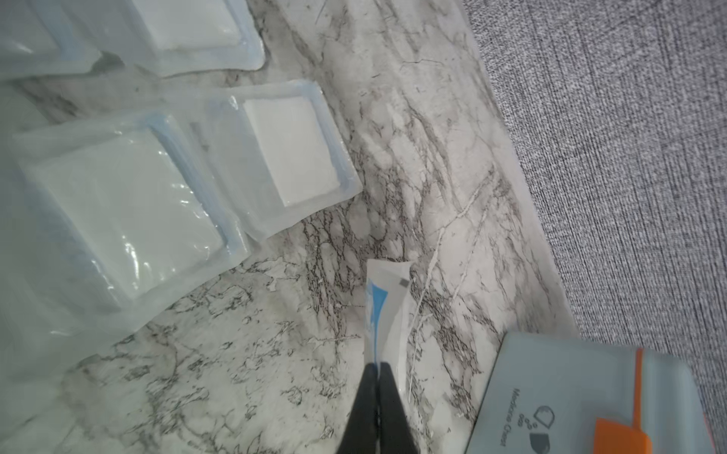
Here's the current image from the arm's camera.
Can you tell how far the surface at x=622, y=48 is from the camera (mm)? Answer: 326 millimetres
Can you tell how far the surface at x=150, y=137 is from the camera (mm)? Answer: 146 millimetres
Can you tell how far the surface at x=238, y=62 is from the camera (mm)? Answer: 177 millimetres
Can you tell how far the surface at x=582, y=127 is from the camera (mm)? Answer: 383 millimetres
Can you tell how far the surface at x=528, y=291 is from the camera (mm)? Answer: 384 millimetres
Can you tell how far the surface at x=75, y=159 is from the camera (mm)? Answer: 128 millimetres
